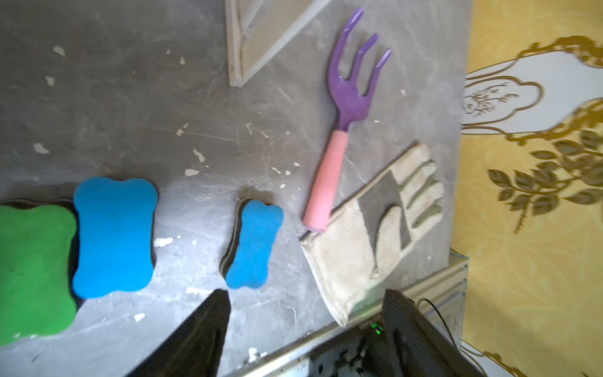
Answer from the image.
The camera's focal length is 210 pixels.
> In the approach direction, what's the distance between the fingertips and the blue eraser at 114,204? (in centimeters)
5.0 centimeters
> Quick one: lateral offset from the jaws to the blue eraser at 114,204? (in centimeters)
left 12.0 centimeters
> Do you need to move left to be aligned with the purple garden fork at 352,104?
nope
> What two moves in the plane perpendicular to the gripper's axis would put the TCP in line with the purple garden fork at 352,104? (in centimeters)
right 5.7 centimeters / up 5.5 centimeters
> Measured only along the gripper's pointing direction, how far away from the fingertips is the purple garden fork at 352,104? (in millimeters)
190 millimeters
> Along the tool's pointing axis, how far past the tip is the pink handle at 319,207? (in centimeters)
12.1 centimeters
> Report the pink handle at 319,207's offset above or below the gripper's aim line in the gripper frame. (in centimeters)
down 3.1 centimeters
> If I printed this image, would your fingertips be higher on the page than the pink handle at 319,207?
nope
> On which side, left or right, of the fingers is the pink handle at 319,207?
right
